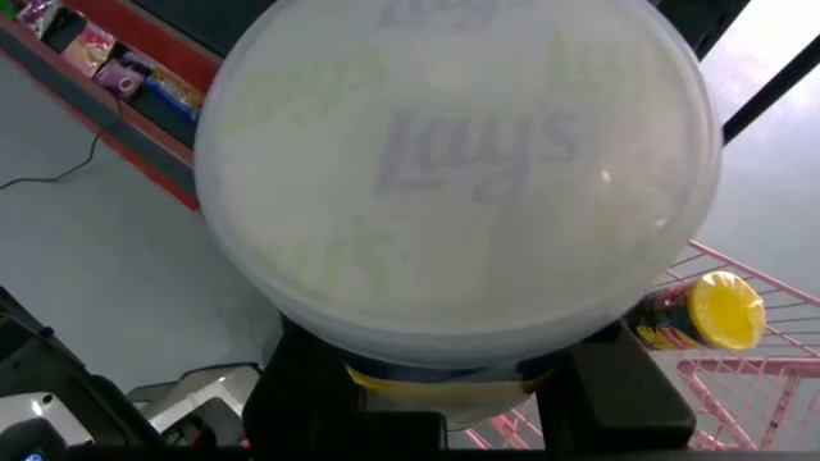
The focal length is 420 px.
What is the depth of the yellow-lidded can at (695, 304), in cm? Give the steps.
Actual size ≈ 6.8 cm
Opposite edges: (695, 279), (695, 348)
Size in the image = 348 − 279 = 69 px
Depth = focal length × actual size ÷ size in the image = 420 × 6.8 ÷ 69 = 41.4 cm
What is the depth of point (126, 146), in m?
1.291
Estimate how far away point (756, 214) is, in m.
1.286
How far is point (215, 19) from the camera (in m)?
0.357
